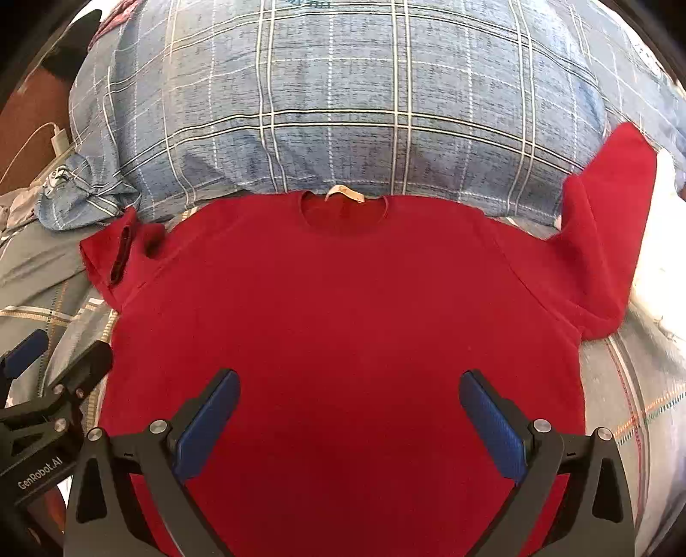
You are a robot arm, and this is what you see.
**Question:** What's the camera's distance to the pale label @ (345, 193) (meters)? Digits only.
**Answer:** 0.283

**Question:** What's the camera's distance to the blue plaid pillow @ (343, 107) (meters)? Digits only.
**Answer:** 0.239

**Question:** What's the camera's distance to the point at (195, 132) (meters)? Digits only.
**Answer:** 0.244

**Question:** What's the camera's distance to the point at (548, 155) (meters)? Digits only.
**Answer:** 0.234

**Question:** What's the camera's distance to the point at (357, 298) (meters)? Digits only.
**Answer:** 0.178

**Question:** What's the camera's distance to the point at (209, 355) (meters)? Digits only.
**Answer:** 0.148

